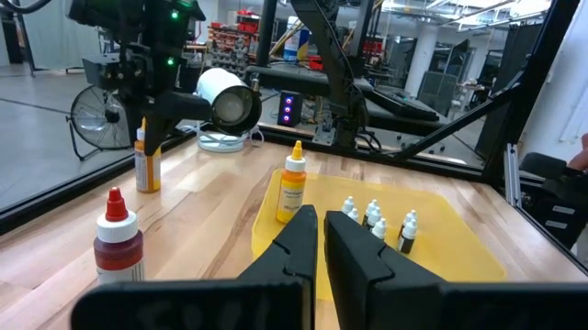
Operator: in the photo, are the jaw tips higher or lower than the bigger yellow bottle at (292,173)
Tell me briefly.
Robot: In the photo, the jaw tips appear lower than the bigger yellow bottle at (292,173).
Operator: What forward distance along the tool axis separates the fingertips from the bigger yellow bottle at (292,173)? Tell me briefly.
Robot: Estimated 10.2 in.
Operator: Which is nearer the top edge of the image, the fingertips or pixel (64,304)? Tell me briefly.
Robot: The fingertips are closer to the top edge than pixel (64,304).
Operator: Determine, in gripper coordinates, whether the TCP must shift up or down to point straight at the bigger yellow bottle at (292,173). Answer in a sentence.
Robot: You'd move down.
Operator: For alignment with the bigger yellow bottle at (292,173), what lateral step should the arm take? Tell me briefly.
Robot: 0.6 in left, roughly.
